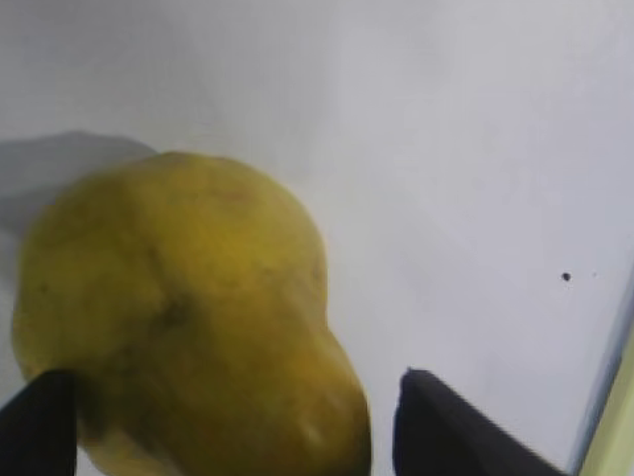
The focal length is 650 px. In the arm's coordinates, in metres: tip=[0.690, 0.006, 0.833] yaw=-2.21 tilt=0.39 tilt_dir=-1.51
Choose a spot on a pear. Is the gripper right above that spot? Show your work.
Pear: at (192, 341)
Where the gripper would land: (237, 417)
Gap right in the picture ≈ -0.013 m
Gap up in the picture ≈ 0.019 m
Picture right, in the arm's axes = (cos(yaw), sin(yaw)) = (cos(-2.21), sin(-2.21)) = (-0.597, -0.803)
Picture up, in the arm's axes = (-sin(yaw), cos(yaw)) = (0.803, -0.597)
Move = gap right * picture right + gap up * picture up = -0.013 * (-0.597, -0.803) + 0.019 * (0.803, -0.597) = (0.023, -0.001) m
Target = tip + move = (0.690, 0.006) + (0.023, -0.001) = (0.713, 0.005) m
Distance to move = sqrt(0.023^2 + (-0.001)^2) = 0.023 m
Lined up (within 0.02 m)? 0.023 >= 0.02, so no
